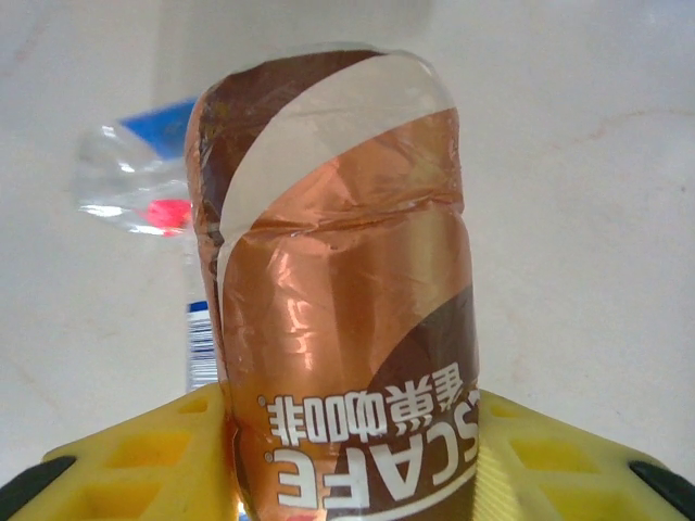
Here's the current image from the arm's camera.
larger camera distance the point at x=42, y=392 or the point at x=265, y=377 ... The point at x=42, y=392
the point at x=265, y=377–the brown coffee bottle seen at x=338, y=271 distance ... 20 millimetres
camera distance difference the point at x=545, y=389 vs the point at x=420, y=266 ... 118 millimetres
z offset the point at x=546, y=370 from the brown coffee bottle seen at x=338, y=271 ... 123 millimetres
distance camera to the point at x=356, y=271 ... 64 millimetres
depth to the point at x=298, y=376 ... 65 millimetres
